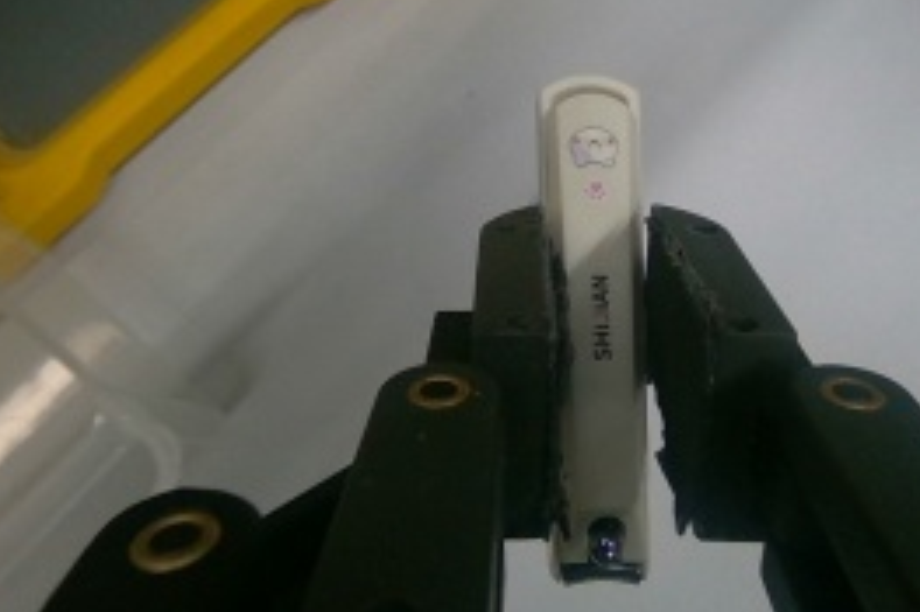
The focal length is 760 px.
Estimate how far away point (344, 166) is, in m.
0.242
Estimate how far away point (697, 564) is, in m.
0.215
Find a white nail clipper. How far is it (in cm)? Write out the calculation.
Location: (589, 106)
Edge pixels: (587, 78), (604, 577)
Span in pixels = √((604 − 587)² + (577 − 78)²) = 499 px
Real span ≈ 5.8 cm
Distance from the camera = focal length × real span ÷ span in pixels = 760 × 5.8 ÷ 499 = 8.8 cm
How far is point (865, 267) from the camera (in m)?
0.245
